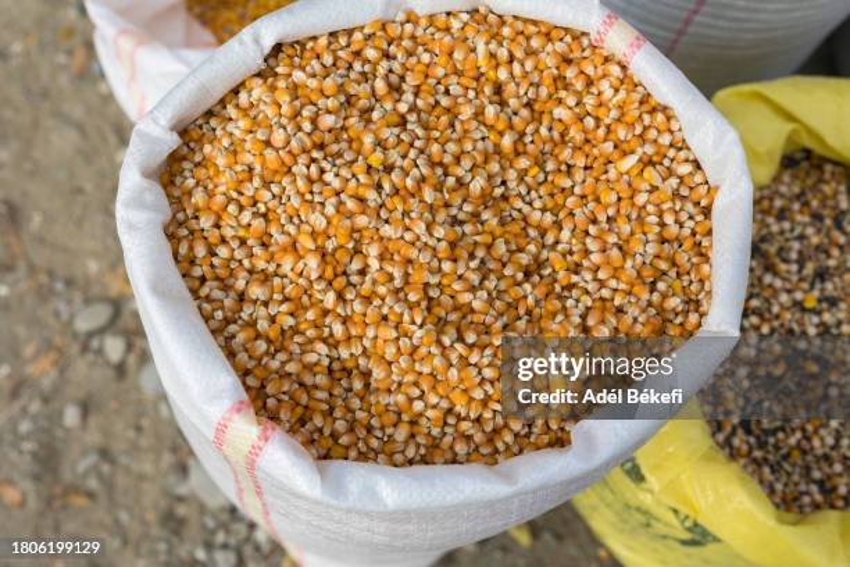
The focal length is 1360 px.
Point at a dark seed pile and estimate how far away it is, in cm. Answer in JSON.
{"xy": [799, 309], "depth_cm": 97.8}
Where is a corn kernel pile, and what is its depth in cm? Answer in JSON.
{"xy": [432, 227], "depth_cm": 79.1}
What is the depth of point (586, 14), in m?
0.831
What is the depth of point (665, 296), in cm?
81.2
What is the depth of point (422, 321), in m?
0.783
